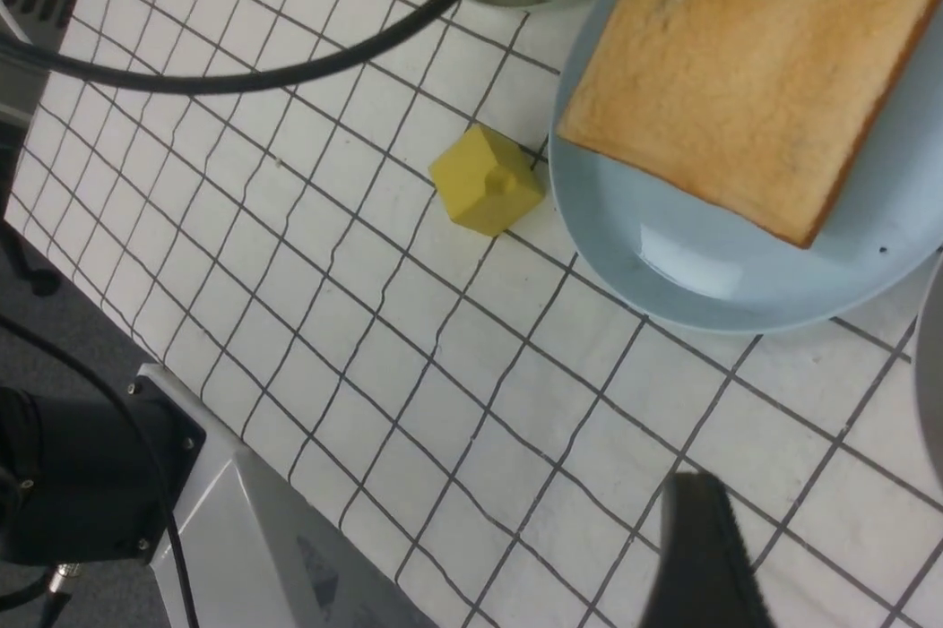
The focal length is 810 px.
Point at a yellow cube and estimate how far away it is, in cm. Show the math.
Pixel: (489, 189)
Edges: (454, 144), (515, 221)
Span in pixels = sqrt((515 - 454)**2 + (221 - 144)**2) = 98 px
Real span ~ 4.6 cm
Distance = focal length * real span / span in pixels = 810 * 4.6 / 98 = 38.0 cm
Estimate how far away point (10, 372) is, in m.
2.025
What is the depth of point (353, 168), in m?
0.474
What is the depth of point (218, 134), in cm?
54.7
